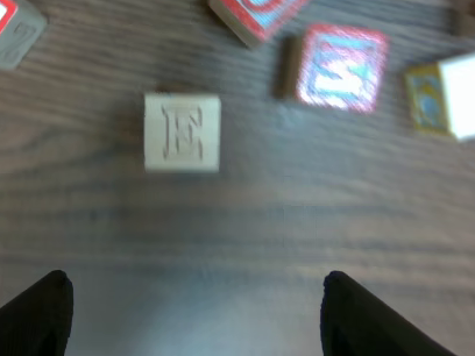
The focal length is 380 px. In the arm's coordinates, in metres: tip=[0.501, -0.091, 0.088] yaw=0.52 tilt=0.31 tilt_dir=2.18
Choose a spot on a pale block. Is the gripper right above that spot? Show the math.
Pale block: pixel (183, 116)
Where the gripper would land: (195, 202)
Error right in the picture ≈ -0.004 m
Error up in the picture ≈ 0.043 m
Picture right, in the arm's axes = (cos(yaw), sin(yaw)) = (cos(0.52), sin(0.52)) = (0.868, 0.497)
Picture up, in the arm's axes = (-sin(yaw), cos(yaw)) = (-0.497, 0.868)
Move = error right * picture right + error up * picture up = -0.004 * (0.868, 0.497) + 0.043 * (-0.497, 0.868) = (-0.025, 0.035) m
New position = tip + move = (0.501, -0.091) + (-0.025, 0.035) = (0.476, -0.056) m
Distance to move = sqrt((-0.025)^2 + 0.035^2) = 0.043 m
Lined up (within 0.02 m)? 0.043 >= 0.02, so no
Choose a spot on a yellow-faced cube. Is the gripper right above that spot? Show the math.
Yellow-faced cube: pixel (473, 90)
Where the gripper would land: (195, 202)
Error right in the picture ≈ 0.106 m
Error up in the picture ≈ 0.053 m
Picture right, in the arm's axes = (cos(yaw), sin(yaw)) = (cos(0.52), sin(0.52)) = (0.868, 0.497)
Picture up, in the arm's axes = (-sin(yaw), cos(yaw)) = (-0.497, 0.868)
Move = error right * picture right + error up * picture up = 0.106 * (0.868, 0.497) + 0.053 * (-0.497, 0.868) = (0.066, 0.099) m
New position = tip + move = (0.501, -0.091) + (0.066, 0.099) = (0.567, 0.008) m
Distance to move = sqrt(0.066^2 + 0.099^2) = 0.119 m
Lined up (within 0.02 m)? 0.119 >= 0.02, so no
